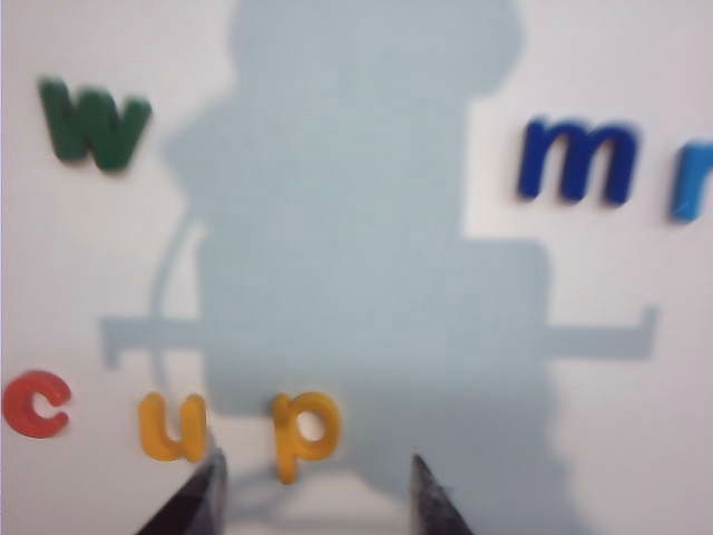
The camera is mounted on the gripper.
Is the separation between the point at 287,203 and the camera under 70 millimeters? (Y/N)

N

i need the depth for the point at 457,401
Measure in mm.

175 millimeters

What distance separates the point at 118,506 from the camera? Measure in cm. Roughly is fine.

19 centimeters

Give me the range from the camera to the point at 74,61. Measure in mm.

152 millimeters

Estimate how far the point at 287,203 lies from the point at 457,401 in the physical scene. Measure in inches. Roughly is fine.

3 inches

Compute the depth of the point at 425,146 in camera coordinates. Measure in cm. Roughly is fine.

15 centimeters

